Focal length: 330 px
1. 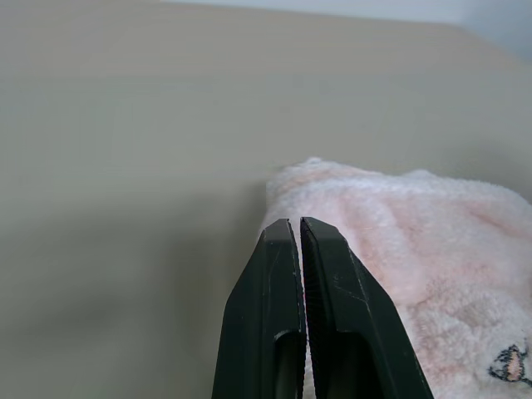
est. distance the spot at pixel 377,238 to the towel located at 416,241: 19 mm
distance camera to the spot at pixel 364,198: 145 mm
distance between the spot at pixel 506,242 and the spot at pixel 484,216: 15 mm
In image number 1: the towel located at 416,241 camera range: 143 mm
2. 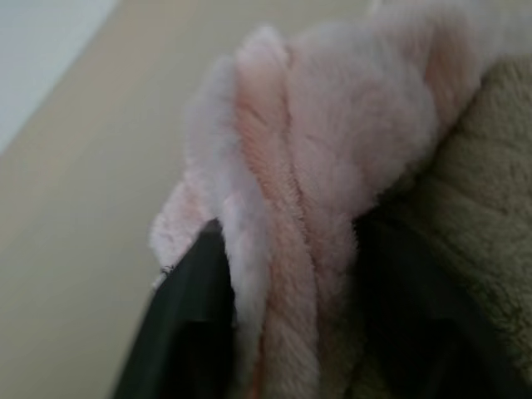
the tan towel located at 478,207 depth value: 71 mm
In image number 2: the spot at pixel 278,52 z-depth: 79 mm
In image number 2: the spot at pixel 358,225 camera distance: 73 mm
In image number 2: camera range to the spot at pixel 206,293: 56 mm
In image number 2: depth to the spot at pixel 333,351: 73 mm
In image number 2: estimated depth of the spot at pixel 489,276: 67 mm
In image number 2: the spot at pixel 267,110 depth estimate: 75 mm
